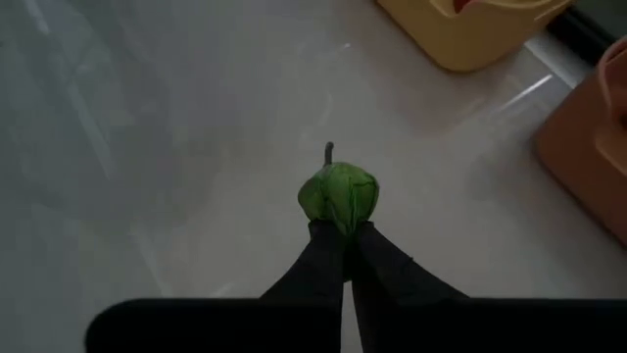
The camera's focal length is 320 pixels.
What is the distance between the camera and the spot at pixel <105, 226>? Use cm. 21.1 centimetres.
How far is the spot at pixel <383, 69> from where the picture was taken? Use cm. 27.1 centimetres.
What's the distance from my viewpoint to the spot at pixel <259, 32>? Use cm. 28.0 centimetres.
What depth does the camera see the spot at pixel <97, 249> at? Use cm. 20.6 centimetres.
